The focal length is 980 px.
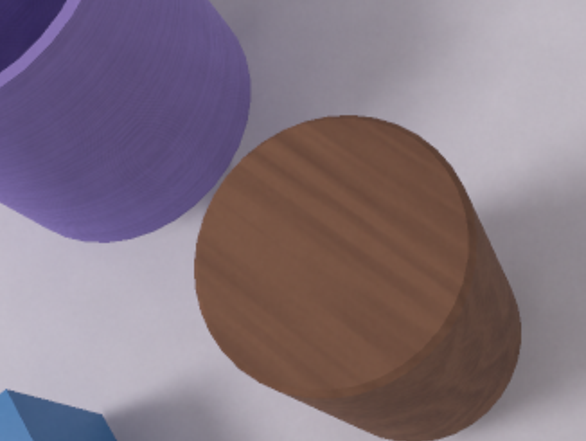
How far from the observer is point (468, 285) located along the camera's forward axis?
16.3cm

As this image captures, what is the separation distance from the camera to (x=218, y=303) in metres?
0.18

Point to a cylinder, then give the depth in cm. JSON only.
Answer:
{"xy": [358, 279], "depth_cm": 16.9}

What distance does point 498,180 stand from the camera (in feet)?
0.80

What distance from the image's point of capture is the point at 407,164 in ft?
0.56

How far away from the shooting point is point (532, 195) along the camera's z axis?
0.24 m

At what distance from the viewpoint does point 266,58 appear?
277 millimetres

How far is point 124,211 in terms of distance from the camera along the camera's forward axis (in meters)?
0.26

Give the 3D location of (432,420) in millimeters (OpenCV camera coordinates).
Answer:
(29, 41, 203)

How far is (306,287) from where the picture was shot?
0.17m
